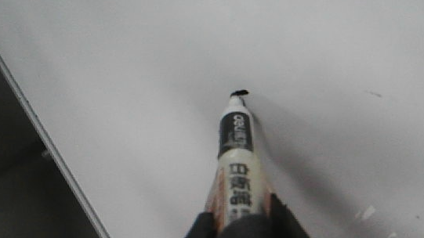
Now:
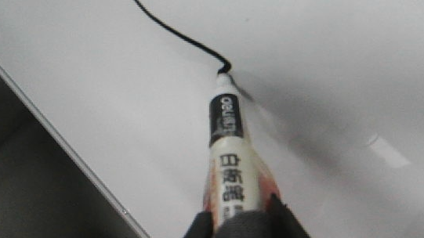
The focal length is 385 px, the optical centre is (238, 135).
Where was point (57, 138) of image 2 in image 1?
[100, 231]
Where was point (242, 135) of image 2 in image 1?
moved
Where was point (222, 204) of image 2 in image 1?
moved
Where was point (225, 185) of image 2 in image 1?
moved
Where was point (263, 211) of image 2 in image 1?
on the gripper
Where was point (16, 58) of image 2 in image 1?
[76, 145]
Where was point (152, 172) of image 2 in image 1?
out of view
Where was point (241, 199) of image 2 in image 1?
moved
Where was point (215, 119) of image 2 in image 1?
moved
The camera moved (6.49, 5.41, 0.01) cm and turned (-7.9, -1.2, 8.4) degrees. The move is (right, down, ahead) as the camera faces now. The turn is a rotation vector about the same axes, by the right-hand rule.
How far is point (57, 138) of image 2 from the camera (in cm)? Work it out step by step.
In image 1: (100, 231)
Lens distortion: small
With the camera's turn undone = (100, 231) rotated by (7.9, 1.2, -8.4) degrees = (124, 194)
Parallax in x = 124 - 57 = 67 px
Pixels from centre = 124 - 238 = -114 px
Depth = (focal length × move right - pixels from centre × move ahead) / parallax = (385 × 6.49 - (-114) × 0.01) / 67 = (2498.65 - (-1.14)) / 67 = 2499.79 / 67 = 37.3 cm
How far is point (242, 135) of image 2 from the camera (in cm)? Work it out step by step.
In image 1: it moved, so can't triangulate
Depth by eye ≈ 13.5 cm
